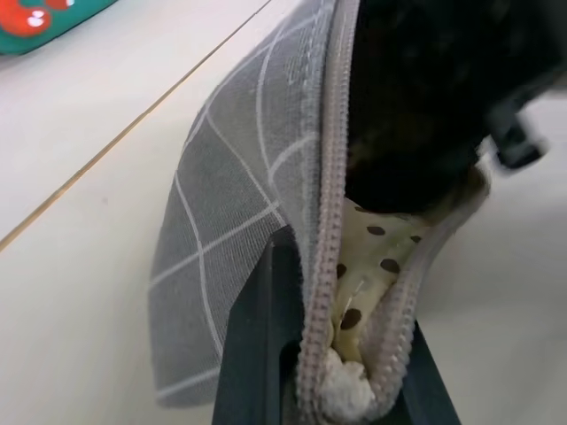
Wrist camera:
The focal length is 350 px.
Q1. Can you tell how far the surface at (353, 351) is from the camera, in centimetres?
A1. Looks like 6.1 cm.

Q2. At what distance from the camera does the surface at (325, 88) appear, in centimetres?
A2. Roughly 6.8 cm from the viewpoint.

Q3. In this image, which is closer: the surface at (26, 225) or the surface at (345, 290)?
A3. The closer one is the surface at (345, 290).

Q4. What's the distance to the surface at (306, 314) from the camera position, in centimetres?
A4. I'd estimate 6.1 cm.

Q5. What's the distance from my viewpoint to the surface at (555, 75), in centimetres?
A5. 10.3 cm from the camera.

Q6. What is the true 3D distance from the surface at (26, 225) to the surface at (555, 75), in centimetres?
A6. Somewhere around 26.7 cm.

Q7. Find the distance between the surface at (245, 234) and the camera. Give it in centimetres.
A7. 10.7 cm.

